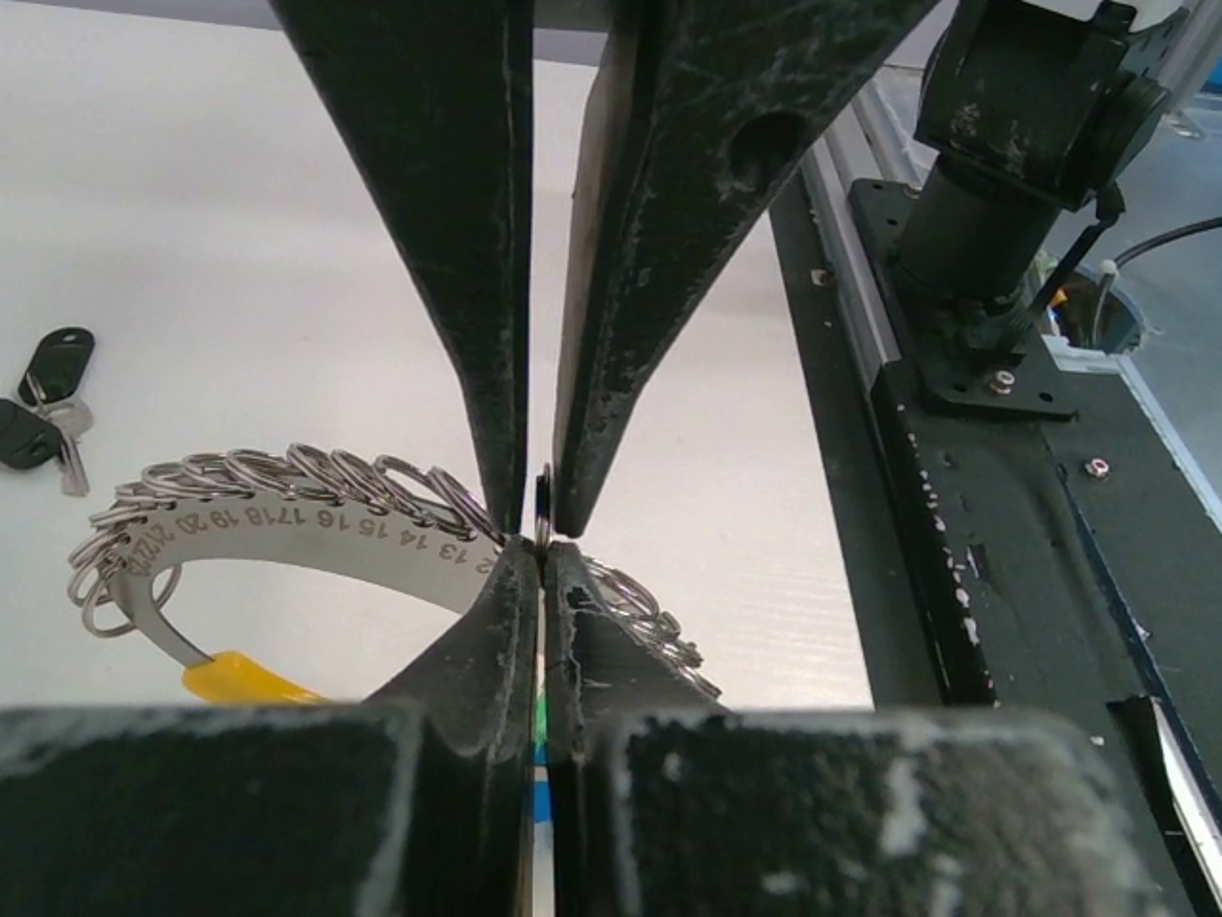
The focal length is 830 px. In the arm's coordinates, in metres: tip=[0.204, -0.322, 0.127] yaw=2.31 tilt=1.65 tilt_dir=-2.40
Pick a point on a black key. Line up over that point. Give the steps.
Black key: at (16, 438)
Going straight down, the gripper lands at: (542, 560)
Error right in the image ≈ -0.192 m
Error up in the image ≈ 0.131 m
Image right, in the arm's axes = (cos(yaw), sin(yaw)) = (cos(2.31), sin(2.31)) = (-0.674, 0.739)
Image up, in the arm's axes = (-sin(yaw), cos(yaw)) = (-0.739, -0.674)
Move = error right × image right + error up × image up = -0.192 × (-0.674, 0.739) + 0.131 × (-0.739, -0.674) = (0.033, -0.230) m
Target = tip + move = (0.204, -0.322) + (0.033, -0.230) = (0.237, -0.552) m
Distance to move = √(0.033² + (-0.230)²) = 0.232 m
Lined up before moving (within 0.02 m)? 0.232 ≥ 0.02, so no
